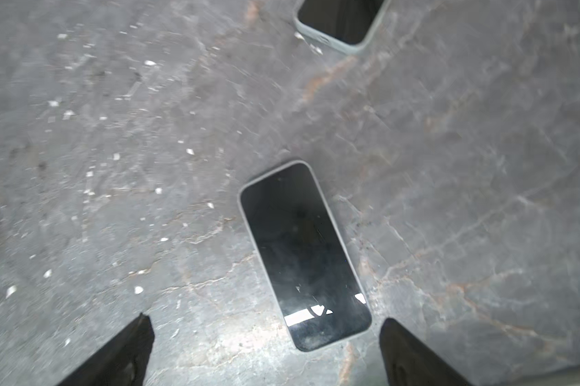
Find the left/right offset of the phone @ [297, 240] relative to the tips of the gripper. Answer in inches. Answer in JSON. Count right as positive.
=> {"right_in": 1.2}
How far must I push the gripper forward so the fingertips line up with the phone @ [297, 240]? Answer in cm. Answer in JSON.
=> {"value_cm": 10.6}
